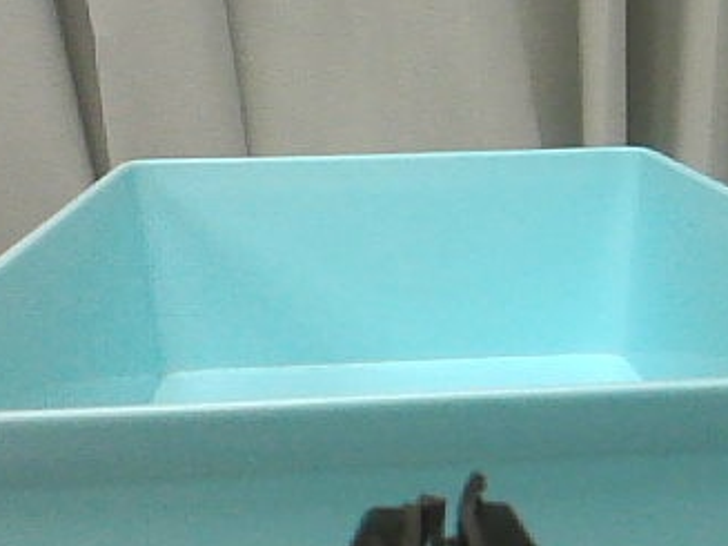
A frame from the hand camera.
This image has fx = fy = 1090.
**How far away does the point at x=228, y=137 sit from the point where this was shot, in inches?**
26.4 in, roughly.

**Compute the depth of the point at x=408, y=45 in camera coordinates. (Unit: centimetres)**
About 66.5 cm from the camera.

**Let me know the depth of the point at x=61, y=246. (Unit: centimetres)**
About 37.0 cm.

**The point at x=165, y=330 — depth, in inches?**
I'd say 20.0 in.

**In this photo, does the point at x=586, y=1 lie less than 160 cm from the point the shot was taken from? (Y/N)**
Y

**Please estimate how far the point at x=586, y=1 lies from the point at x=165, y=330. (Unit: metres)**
Approximately 0.333 m.

